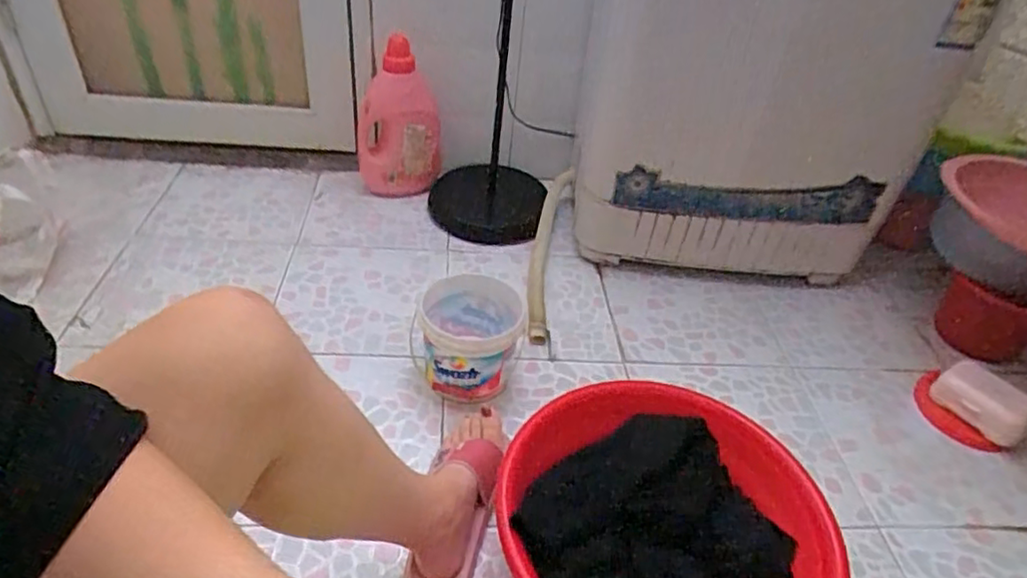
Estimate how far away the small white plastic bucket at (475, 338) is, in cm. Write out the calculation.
Endpoints: (469, 274), (469, 403)
Physical span: about 19.3 cm
Span in the image = 403 - 274 = 129 px
Focal length: about 640 px
Depth = focal length * physical span / span in the image = 640 * 19.3 / 129 = 95.8 cm
